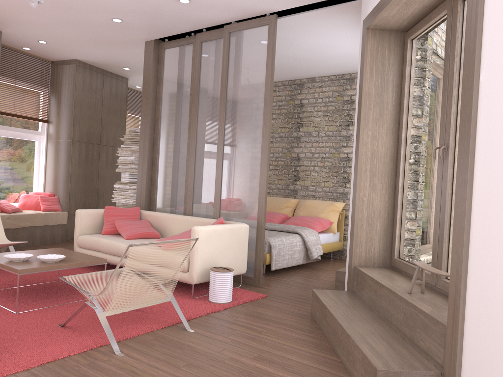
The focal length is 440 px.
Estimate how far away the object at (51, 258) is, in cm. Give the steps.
Opposite edges: (37, 257), (65, 257)
Actual size ≈ 26.4 cm
Size in pixels = 65 - 37 = 28 px
Depth = focal length · actual size / size in pixels = 440 · 26.4 / 28 = 414.9 cm
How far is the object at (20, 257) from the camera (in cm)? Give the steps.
Opposite edges: (4, 256), (32, 256)
Actual size ≈ 25.9 cm
Size in pixels = 32 - 4 = 28 px
Depth = focal length · actual size / size in pixels = 440 · 25.9 / 28 = 407.0 cm
